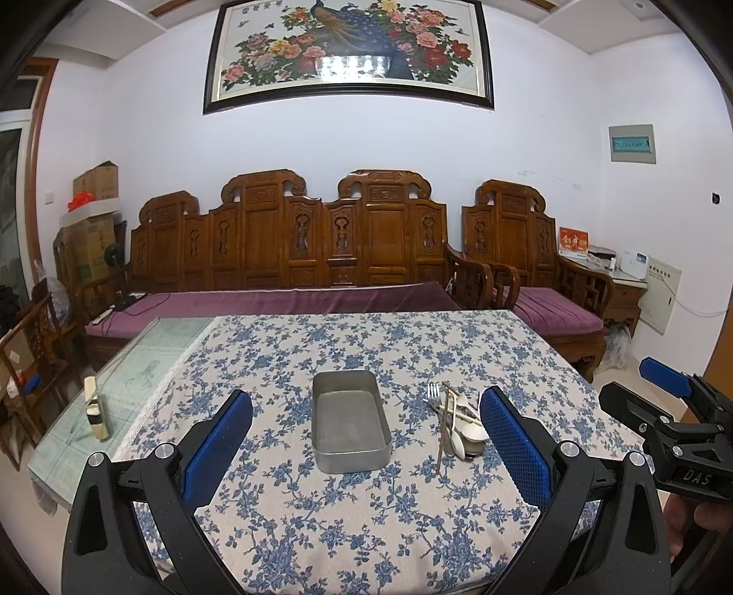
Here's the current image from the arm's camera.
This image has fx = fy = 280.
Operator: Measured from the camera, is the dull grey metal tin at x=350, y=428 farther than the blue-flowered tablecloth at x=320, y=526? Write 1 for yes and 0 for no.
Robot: 1
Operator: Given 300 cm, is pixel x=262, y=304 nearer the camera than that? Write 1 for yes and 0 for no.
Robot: 1
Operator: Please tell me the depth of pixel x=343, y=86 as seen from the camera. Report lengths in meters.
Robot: Approx. 1.239 m
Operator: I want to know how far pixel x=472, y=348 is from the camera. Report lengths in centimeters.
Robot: Approx. 73.2 cm
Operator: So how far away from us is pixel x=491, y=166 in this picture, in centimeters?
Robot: Approx. 143.9 cm
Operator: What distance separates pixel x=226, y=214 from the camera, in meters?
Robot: Approx. 1.459 m
